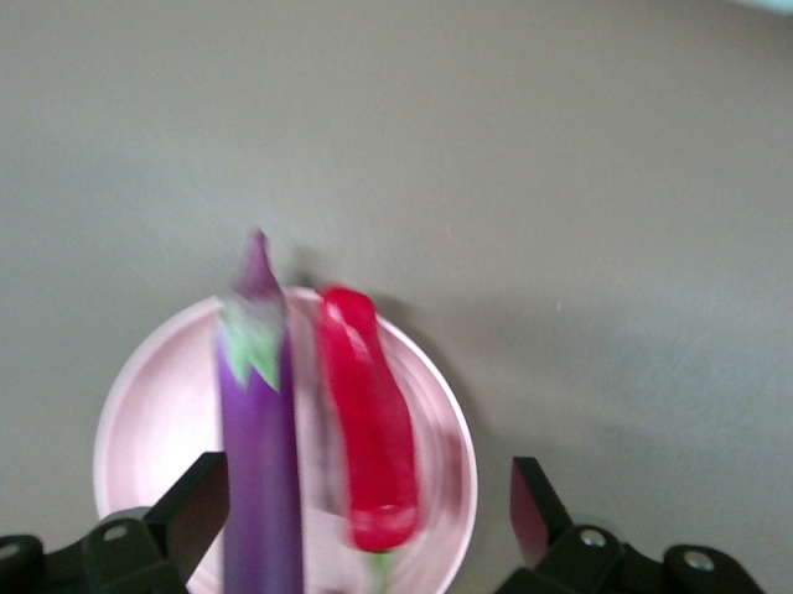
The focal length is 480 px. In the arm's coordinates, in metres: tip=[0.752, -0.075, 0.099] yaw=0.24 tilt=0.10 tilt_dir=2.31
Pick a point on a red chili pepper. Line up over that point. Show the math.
Red chili pepper: pixel (362, 389)
Going straight down, the gripper lands at: (383, 440)
Offset right in the picture ≈ -0.009 m
Offset up in the picture ≈ 0.024 m
Picture right, in the arm's axes = (cos(yaw), sin(yaw)) = (cos(0.24), sin(0.24)) = (0.971, 0.238)
Picture up, in the arm's axes = (-sin(yaw), cos(yaw)) = (-0.238, 0.971)
Move = offset right × picture right + offset up × picture up = -0.009 × (0.971, 0.238) + 0.024 × (-0.238, 0.971) = (-0.014, 0.021) m
Target = tip + move = (0.752, -0.075) + (-0.014, 0.021) = (0.738, -0.054) m
Length of the move = √((-0.014)² + 0.021²) = 0.025 m
Lined up before moving (within 0.02 m)? 0.025 ≥ 0.02, so no
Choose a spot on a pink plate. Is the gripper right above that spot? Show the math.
Pink plate: pixel (157, 421)
Going straight down, the gripper lands at: (383, 440)
Offset right in the picture ≈ -0.129 m
Offset up in the picture ≈ 0.000 m
Picture right, in the arm's axes = (cos(yaw), sin(yaw)) = (cos(0.24), sin(0.24)) = (0.971, 0.238)
Picture up, in the arm's axes = (-sin(yaw), cos(yaw)) = (-0.238, 0.971)
Move = offset right × picture right + offset up × picture up = -0.129 × (0.971, 0.238) + 0.000 × (-0.238, 0.971) = (-0.125, -0.031) m
Target = tip + move = (0.752, -0.075) + (-0.125, -0.031) = (0.627, -0.106) m
Length of the move = √((-0.125)² + (-0.031)²) = 0.129 m
Lined up (within 0.02 m)? 0.129 ≥ 0.02, so no
